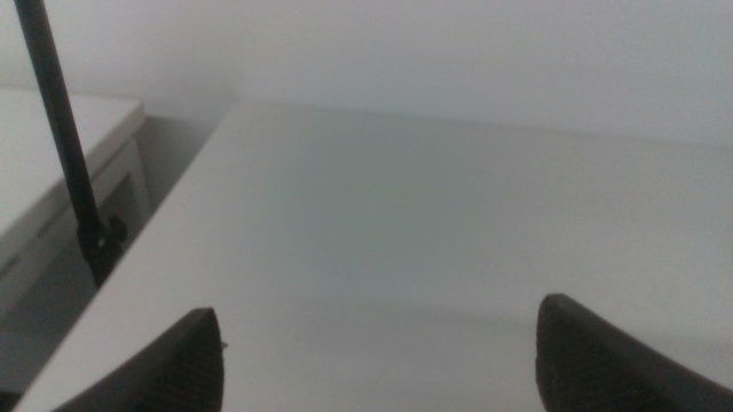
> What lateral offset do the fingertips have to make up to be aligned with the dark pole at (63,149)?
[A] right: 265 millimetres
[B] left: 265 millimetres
B
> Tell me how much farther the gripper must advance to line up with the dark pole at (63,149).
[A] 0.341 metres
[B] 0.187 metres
A
